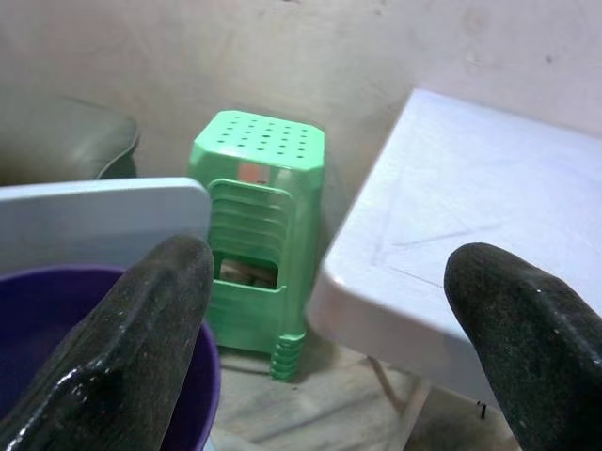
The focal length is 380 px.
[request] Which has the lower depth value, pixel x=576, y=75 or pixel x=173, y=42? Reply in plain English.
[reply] In the comparison between pixel x=576, y=75 and pixel x=173, y=42, the closer to the camera is pixel x=576, y=75.
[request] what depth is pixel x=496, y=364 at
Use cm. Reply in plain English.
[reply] Looking through the camera, pixel x=496, y=364 is about 8.0 cm away.
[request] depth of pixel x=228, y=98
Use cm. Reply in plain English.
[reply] From the lens, pixel x=228, y=98 is about 98.3 cm away.
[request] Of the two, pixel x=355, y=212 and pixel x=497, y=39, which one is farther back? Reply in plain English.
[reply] Checking pixel x=355, y=212 against pixel x=497, y=39, the farther from the camera turns out to be pixel x=497, y=39.
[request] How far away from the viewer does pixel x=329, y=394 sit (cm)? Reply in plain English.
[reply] The camera is separated from pixel x=329, y=394 by 94.3 cm.
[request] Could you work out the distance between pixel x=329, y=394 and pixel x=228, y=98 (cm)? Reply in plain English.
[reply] In the real scene, pixel x=329, y=394 and pixel x=228, y=98 are separated by 79.6 cm, point to point.
